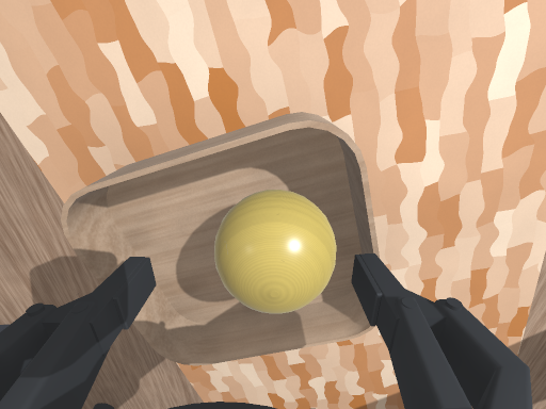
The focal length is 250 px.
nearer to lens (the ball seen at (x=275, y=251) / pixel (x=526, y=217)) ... the ball seen at (x=275, y=251)
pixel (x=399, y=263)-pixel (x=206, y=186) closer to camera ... pixel (x=206, y=186)
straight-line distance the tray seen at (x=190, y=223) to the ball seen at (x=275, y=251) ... 8 cm
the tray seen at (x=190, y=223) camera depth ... 15 cm
